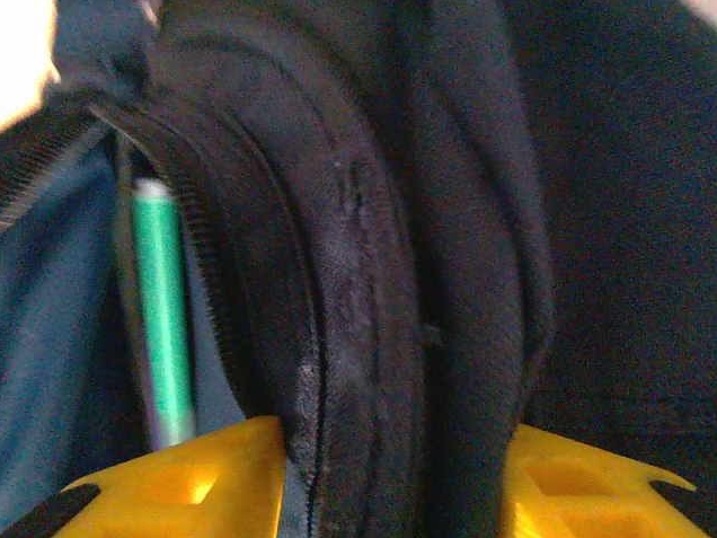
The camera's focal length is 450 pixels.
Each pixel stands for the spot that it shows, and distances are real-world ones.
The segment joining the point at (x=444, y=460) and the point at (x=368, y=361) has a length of 2.0 cm.
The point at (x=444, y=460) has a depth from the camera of 7.2 cm.
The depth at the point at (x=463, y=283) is 7.6 cm.
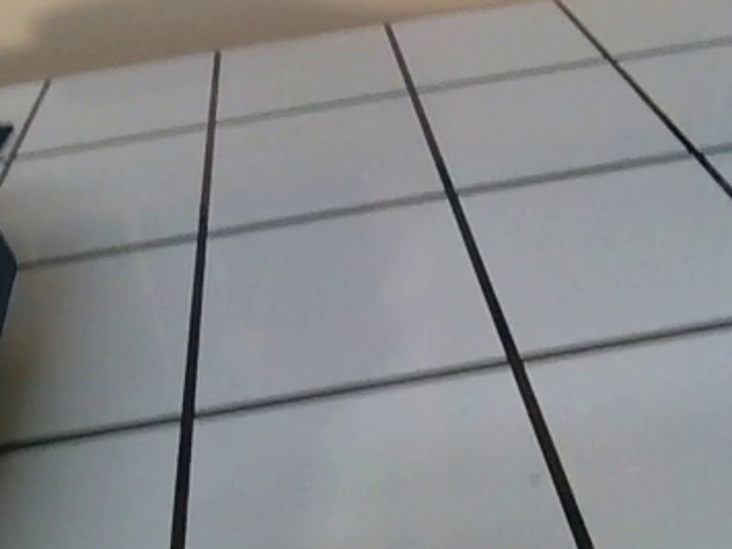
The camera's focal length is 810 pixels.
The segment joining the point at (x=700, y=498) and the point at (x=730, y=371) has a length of 4.9 cm.
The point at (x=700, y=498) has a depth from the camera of 19.6 cm.
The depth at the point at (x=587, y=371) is 23.7 cm.
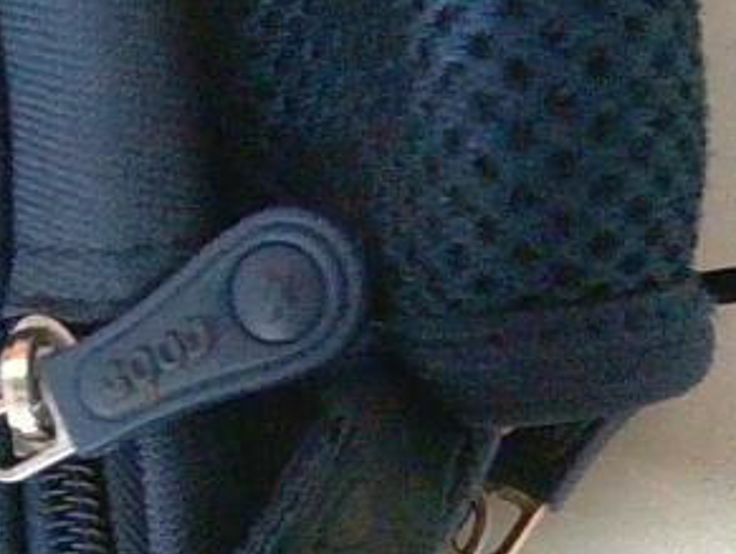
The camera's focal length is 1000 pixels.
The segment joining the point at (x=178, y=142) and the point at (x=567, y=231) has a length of 3.7 cm.
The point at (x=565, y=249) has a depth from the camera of 7.9 cm.
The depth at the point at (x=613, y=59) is 7.9 cm.
